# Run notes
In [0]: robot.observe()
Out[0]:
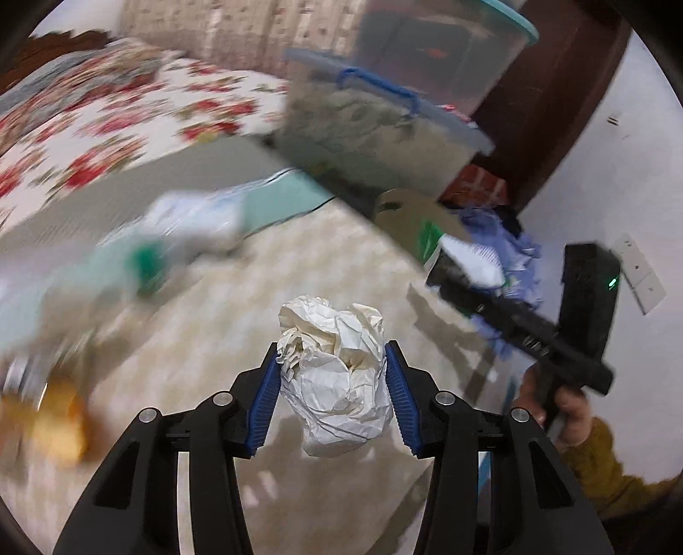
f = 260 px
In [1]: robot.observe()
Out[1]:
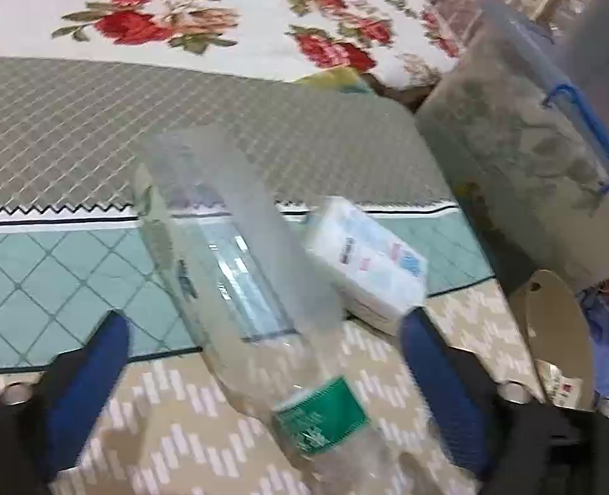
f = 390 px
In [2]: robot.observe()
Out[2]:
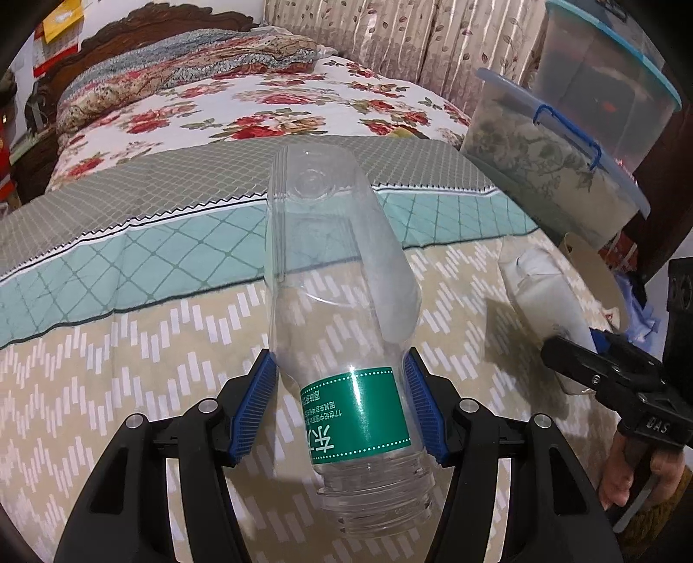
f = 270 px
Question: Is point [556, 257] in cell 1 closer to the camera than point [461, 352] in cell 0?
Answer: nope

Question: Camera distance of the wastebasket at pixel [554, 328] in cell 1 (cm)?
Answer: 51 cm

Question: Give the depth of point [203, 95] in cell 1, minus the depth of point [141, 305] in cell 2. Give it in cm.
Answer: 18 cm

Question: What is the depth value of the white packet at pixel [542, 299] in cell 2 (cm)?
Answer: 11 cm

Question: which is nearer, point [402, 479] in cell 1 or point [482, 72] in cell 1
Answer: point [402, 479] in cell 1

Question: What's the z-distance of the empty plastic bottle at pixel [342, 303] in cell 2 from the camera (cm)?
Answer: 9 cm

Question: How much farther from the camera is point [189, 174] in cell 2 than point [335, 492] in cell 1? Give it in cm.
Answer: 3 cm

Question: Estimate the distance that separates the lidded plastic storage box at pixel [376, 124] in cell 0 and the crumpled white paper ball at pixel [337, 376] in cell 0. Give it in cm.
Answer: 48 cm

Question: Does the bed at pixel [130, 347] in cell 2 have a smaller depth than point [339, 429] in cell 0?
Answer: nope

